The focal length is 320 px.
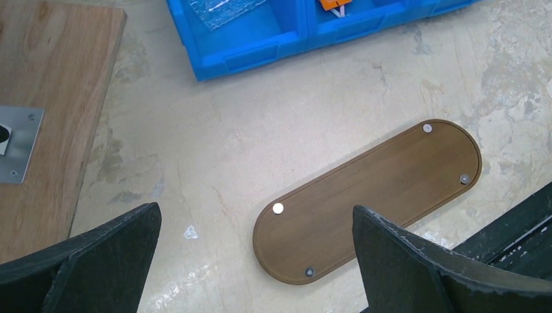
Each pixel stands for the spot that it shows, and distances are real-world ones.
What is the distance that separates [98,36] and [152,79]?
101mm

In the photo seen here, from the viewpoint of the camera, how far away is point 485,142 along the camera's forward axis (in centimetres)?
44.1

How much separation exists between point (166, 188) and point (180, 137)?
0.231ft

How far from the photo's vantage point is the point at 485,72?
0.473m

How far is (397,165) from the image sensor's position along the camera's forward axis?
1.310 feet

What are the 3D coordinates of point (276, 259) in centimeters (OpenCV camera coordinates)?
(0.0, 11.5, 36.0)

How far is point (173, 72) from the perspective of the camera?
45.2cm

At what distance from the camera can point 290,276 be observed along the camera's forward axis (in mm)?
356

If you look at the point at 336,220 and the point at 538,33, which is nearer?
the point at 336,220

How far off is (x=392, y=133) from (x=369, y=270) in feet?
1.146

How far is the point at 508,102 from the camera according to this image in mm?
460

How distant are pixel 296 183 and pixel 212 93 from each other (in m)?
0.169

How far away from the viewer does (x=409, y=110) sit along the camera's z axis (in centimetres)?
45.1

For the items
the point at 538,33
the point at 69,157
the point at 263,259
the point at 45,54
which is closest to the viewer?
the point at 263,259

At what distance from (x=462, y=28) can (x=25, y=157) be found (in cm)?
63.7

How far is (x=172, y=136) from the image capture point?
16.73 inches

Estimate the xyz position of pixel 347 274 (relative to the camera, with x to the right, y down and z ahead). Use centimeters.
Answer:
(8.6, 14.1, 38.5)

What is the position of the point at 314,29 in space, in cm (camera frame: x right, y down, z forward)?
(4.8, -15.9, 40.4)

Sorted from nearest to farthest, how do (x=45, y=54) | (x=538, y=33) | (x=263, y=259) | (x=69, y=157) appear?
(x=263, y=259) → (x=69, y=157) → (x=45, y=54) → (x=538, y=33)

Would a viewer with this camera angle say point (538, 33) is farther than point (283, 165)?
Yes

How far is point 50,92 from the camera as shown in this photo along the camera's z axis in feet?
1.382

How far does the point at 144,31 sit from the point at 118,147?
0.180 metres
